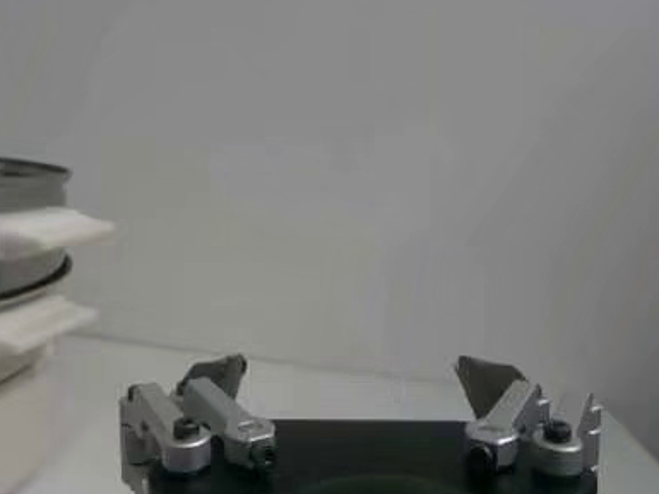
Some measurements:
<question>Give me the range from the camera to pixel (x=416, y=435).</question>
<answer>6.4 inches</answer>
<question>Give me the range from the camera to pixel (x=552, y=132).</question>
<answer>22.9 inches</answer>
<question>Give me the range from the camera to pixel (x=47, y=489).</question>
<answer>15.5 inches</answer>
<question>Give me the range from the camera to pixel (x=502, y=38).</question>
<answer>22.6 inches</answer>
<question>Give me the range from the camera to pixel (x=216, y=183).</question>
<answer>25.2 inches</answer>
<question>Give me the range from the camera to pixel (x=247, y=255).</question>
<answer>25.5 inches</answer>
